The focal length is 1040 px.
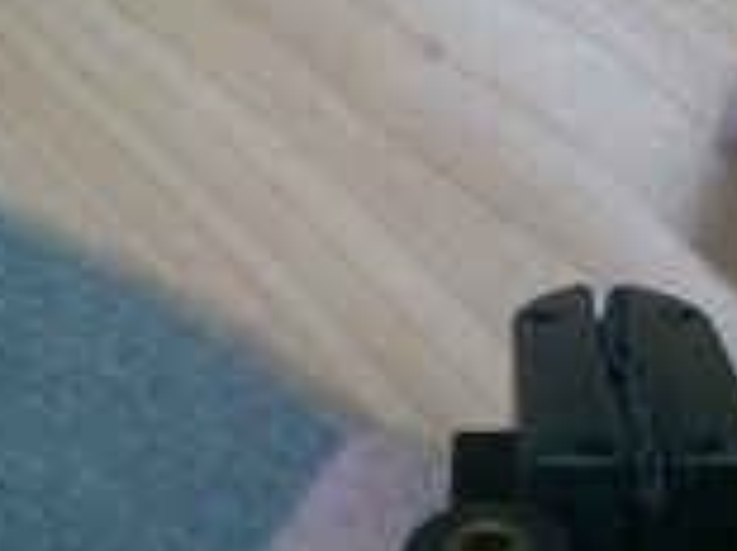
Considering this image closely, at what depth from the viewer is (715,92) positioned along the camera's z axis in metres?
0.150

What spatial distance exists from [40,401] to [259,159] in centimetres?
4.6

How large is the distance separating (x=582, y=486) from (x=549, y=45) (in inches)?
3.85

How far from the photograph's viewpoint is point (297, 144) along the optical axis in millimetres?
158

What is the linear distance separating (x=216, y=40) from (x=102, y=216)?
3.3cm

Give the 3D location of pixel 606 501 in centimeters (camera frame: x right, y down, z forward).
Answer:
(1.8, 1.7, 7.5)

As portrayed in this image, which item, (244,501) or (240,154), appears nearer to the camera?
(244,501)

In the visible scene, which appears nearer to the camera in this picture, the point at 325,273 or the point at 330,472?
the point at 330,472

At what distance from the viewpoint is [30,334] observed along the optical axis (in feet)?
0.481

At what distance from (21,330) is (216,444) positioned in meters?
0.032

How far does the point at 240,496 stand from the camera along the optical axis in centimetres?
13.4

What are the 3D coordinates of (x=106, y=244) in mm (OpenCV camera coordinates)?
(-37, -4, 158)

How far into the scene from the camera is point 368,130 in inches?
6.19

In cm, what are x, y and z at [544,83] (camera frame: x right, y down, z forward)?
(2.7, -2.9, 15.5)

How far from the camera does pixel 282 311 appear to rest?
150 millimetres

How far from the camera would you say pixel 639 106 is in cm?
15.1

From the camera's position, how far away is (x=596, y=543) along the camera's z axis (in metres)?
0.075

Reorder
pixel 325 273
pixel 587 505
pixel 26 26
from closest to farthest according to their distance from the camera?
1. pixel 587 505
2. pixel 325 273
3. pixel 26 26

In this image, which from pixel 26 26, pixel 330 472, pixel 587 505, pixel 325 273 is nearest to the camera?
pixel 587 505

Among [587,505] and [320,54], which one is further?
[320,54]

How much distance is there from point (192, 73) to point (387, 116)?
3.2 centimetres

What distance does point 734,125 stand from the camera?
130mm
